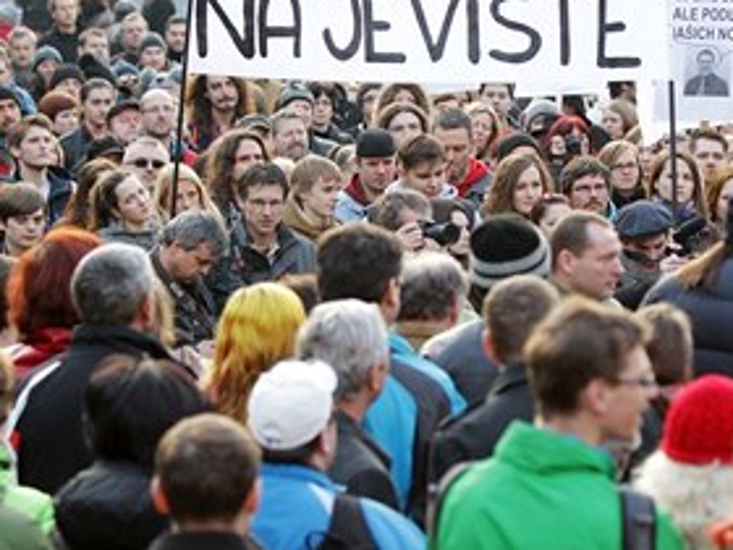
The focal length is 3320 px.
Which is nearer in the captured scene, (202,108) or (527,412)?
(527,412)

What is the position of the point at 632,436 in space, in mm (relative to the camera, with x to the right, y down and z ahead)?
(548, 332, 6832)

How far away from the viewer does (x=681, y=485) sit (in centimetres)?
676

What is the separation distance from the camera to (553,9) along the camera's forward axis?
1366 centimetres

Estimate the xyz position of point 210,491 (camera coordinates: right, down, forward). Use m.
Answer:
(-0.31, 0.43, 6.60)

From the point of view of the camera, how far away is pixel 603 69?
13.4m

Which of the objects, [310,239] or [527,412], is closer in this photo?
[527,412]

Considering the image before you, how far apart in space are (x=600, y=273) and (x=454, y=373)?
0.70 metres

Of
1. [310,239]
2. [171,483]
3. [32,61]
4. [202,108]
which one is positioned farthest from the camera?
[32,61]

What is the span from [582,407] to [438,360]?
97.0 inches

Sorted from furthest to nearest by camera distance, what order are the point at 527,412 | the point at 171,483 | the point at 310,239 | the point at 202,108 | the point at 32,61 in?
1. the point at 32,61
2. the point at 202,108
3. the point at 310,239
4. the point at 527,412
5. the point at 171,483

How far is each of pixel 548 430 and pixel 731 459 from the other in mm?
380

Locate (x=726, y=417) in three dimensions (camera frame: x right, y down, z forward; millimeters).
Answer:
(725, 287, 6660)

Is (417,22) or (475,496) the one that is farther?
(417,22)

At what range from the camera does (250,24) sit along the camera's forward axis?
13399 millimetres

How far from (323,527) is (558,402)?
817 mm

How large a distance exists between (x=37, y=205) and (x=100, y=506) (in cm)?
526

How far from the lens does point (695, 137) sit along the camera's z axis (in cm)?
1567

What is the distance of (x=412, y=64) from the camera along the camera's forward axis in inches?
536

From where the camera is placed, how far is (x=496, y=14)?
1375 cm

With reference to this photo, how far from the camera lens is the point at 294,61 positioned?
527 inches

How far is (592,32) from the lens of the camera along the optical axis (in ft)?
44.4

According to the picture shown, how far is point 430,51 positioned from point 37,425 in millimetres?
5208
